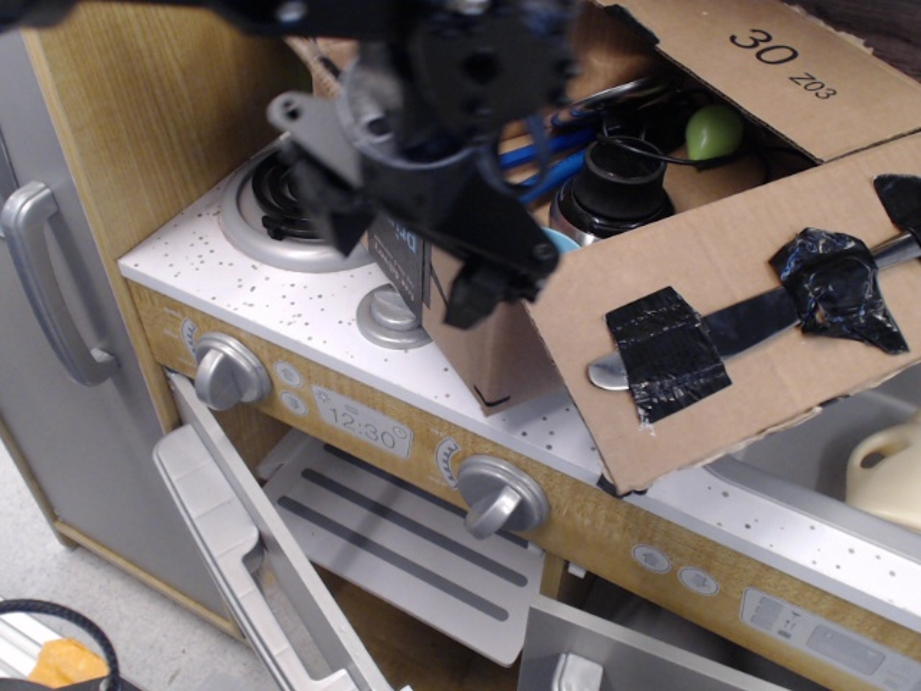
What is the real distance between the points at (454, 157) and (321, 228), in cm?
10.1
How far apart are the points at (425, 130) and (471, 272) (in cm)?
7.4
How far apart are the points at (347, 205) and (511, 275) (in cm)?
6.8
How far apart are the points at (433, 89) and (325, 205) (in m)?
0.113
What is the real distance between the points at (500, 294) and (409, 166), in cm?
7.5
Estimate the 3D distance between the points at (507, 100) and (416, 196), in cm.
5.4
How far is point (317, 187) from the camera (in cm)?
28.4
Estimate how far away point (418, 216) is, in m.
0.261
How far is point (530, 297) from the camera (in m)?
0.282
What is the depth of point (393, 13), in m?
0.158
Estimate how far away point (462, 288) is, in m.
0.281
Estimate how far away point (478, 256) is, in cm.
28.2
